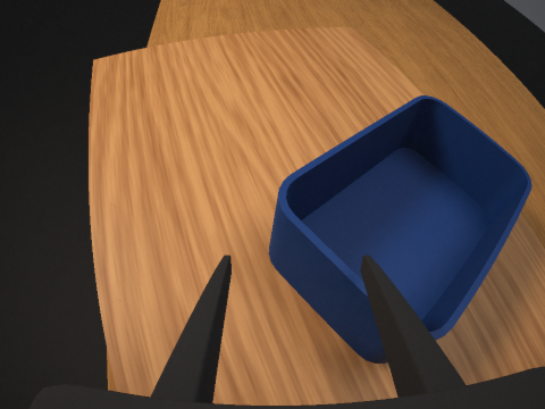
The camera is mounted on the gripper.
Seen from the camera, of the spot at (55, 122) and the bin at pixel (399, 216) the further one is the spot at (55, 122).
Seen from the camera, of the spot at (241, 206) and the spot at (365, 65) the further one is the spot at (365, 65).
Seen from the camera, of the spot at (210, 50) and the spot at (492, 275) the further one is the spot at (210, 50).
